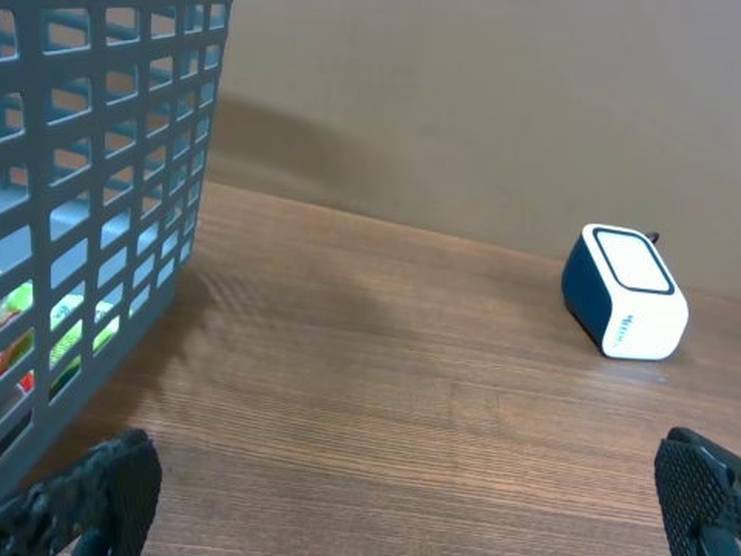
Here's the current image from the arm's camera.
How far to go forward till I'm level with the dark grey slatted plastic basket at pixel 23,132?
8.9 centimeters forward.
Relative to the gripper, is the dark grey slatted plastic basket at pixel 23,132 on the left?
Yes.
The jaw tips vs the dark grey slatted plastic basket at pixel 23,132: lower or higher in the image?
Lower.
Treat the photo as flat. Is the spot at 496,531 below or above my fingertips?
Below.
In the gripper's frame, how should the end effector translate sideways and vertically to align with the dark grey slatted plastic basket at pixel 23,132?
12.1 centimeters left, then 4.5 centimeters up.
